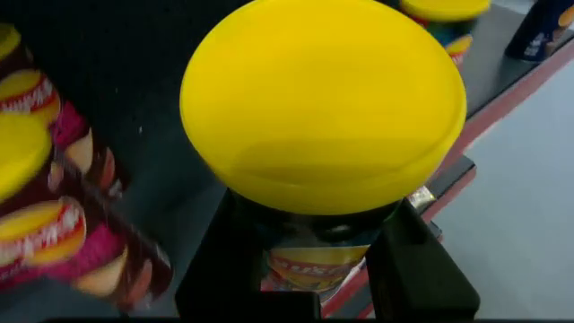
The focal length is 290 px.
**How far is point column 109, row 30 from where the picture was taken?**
35.1 centimeters

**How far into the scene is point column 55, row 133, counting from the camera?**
28.5 centimeters

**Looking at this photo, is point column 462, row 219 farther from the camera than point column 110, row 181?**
Yes

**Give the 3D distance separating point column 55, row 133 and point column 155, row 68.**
16.8 centimeters

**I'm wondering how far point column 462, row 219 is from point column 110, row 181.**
138.4 centimeters

